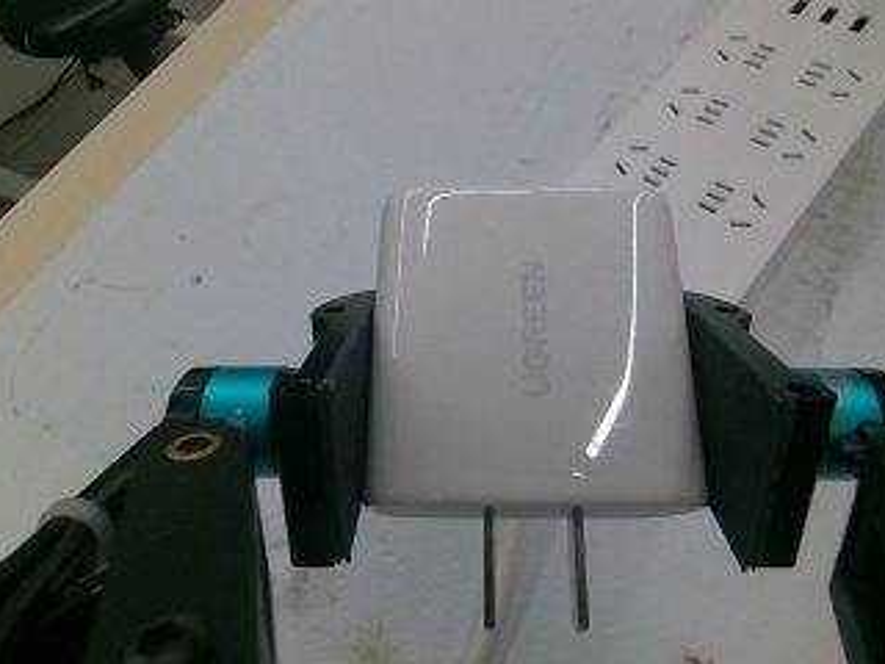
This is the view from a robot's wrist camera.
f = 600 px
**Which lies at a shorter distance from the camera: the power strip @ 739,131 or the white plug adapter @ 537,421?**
the white plug adapter

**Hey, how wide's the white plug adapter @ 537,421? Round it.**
5 cm

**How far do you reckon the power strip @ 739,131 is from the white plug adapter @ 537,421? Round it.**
22 cm

